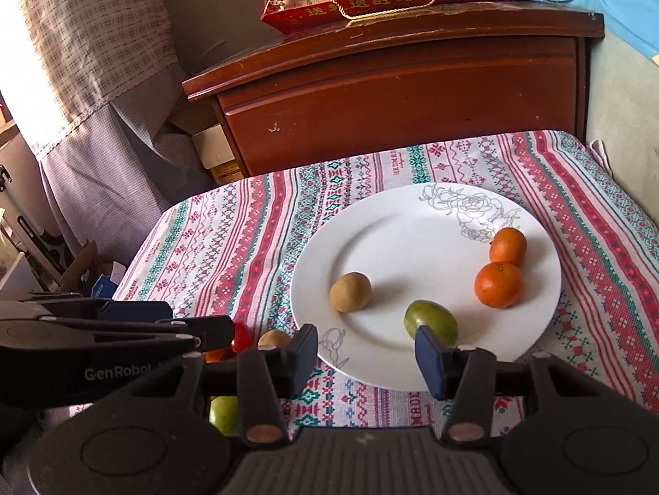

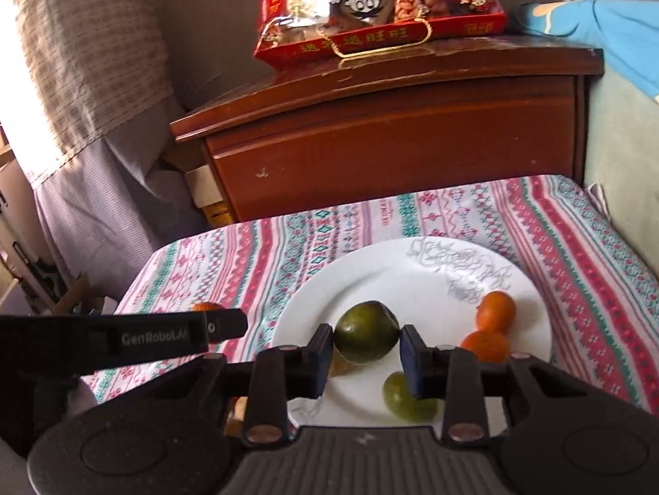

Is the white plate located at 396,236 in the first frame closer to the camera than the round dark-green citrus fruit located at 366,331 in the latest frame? Nope.
